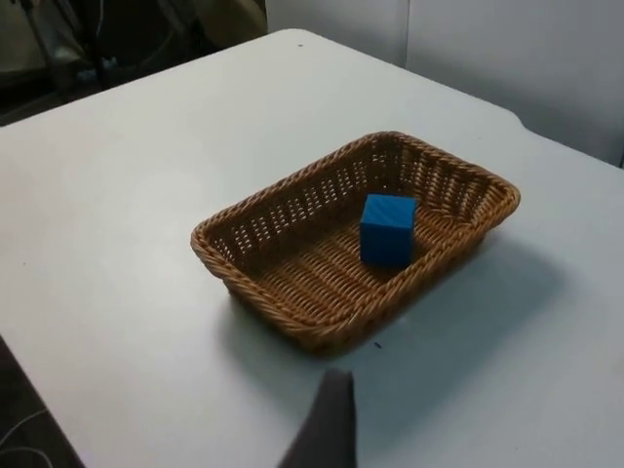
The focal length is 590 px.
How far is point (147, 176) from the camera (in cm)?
75.2
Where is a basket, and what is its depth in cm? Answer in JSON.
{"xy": [264, 293], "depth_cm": 49.3}
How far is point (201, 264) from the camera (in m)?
0.623
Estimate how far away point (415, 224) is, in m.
0.659
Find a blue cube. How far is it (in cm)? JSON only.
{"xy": [389, 231], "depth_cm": 57.2}
